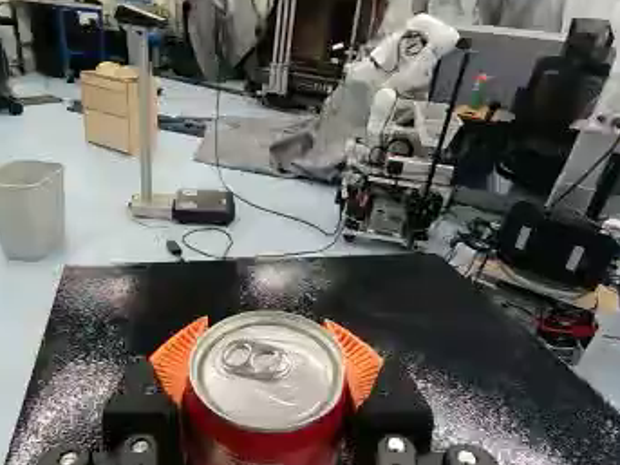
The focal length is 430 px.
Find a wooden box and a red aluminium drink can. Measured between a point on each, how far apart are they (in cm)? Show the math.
Wooden box: at (112, 85), depth ~ 316.5 cm
Red aluminium drink can: at (264, 395), depth ~ 14.0 cm
Gap in the image plane ~ 180.0 cm
Depth gap = 316.5 - 14.0 = 302.5 cm
Straight-line distance = sqrt(gap in the image plane**2 + depth gap**2) = sqrt(180.0**2 + 302.5**2) = 352.0 cm
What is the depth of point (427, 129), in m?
2.34
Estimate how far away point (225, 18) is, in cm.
734.0
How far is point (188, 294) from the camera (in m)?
0.45
